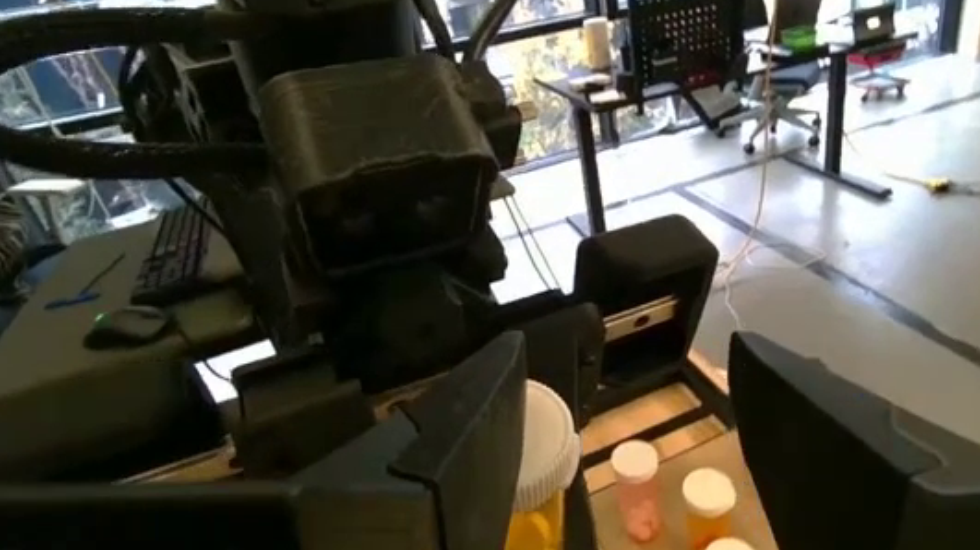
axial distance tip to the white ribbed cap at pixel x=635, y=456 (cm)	18.4
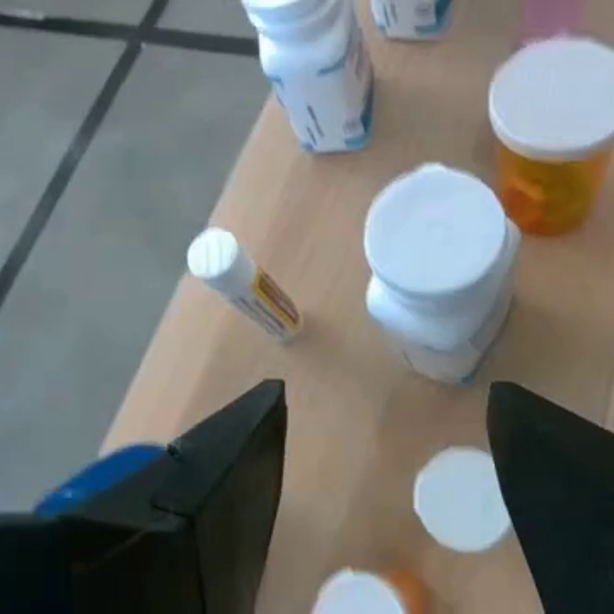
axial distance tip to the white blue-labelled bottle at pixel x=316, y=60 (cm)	15.1
